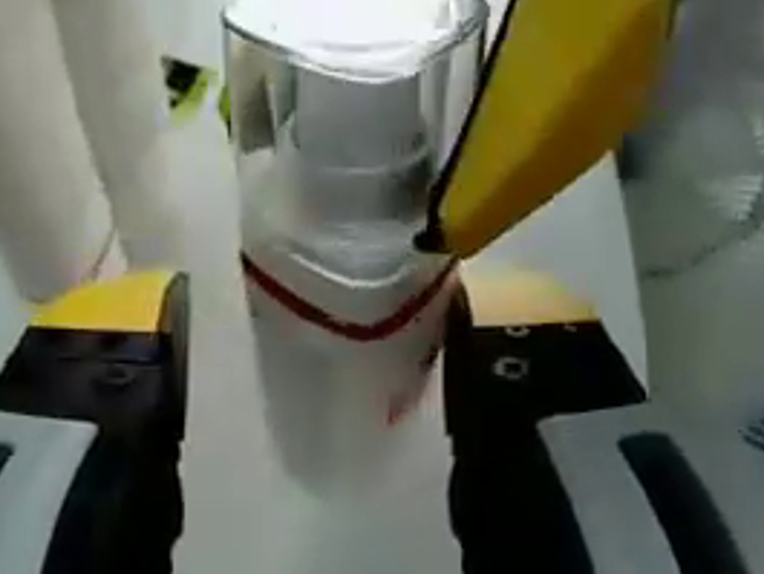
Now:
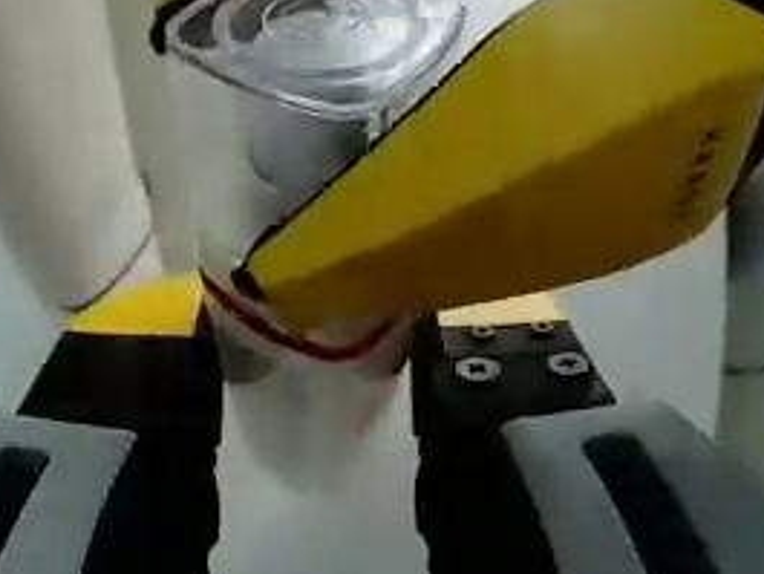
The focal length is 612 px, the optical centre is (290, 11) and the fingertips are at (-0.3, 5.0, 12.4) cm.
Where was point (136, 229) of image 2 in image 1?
[101, 228]
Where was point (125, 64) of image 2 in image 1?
[77, 77]
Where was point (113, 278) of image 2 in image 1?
[85, 275]
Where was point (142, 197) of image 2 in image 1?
[103, 197]
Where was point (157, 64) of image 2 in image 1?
[99, 75]
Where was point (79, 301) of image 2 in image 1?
[45, 295]
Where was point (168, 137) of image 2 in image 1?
[120, 137]
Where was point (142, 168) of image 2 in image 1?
[101, 170]
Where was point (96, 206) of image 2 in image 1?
[71, 208]
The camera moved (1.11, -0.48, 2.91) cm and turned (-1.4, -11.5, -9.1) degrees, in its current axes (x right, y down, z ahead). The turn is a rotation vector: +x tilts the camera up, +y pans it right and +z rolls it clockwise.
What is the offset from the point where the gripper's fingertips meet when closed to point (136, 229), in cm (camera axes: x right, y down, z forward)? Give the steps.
Same point in image 1: (101, 228)
Lens distortion: too large to triangulate
Estimated depth ≈ 15.7 cm
Right of the camera ≈ -4.2 cm
Down from the camera ≈ 6.0 cm
Offset = (right, down, depth) - fingertips = (-4.2, 6.0, 15.7) - (-0.3, 5.0, 12.4) = (-3.9, 1.0, 3.3) cm
Between the fingers? no
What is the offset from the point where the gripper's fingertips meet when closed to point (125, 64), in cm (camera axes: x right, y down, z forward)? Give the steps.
Same point in image 1: (77, 77)
Lens distortion: too large to triangulate
Estimated depth ≈ 14.7 cm
Right of the camera = (x - centre x) × depth / focal length = (125 - 290) × 14.7 / 612 = -4.0 cm
Down from the camera = (y - centre y) × depth / focal length = (64 - 11) × 14.7 / 612 = 1.3 cm
Offset = (right, down, depth) - fingertips = (-4.0, 1.3, 14.7) - (-0.3, 5.0, 12.4) = (-3.7, -3.7, 2.3) cm
Between the fingers? no
